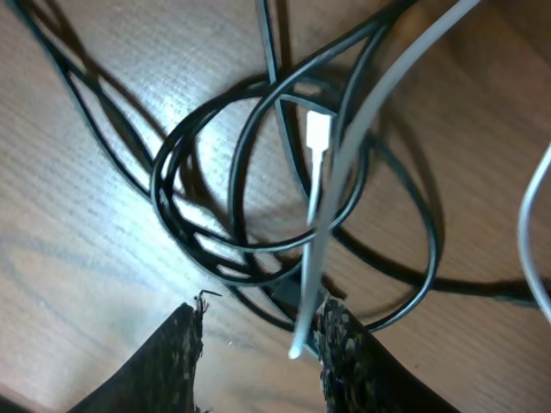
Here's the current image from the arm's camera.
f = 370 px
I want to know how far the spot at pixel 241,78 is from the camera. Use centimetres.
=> Around 15.7 centimetres
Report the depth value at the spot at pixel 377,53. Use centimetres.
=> Around 14.7 centimetres
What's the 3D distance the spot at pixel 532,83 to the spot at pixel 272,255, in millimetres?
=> Around 132 millimetres
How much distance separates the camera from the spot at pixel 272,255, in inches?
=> Around 7.7 inches
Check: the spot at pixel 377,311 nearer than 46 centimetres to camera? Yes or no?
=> Yes
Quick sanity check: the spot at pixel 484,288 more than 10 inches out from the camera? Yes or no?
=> No
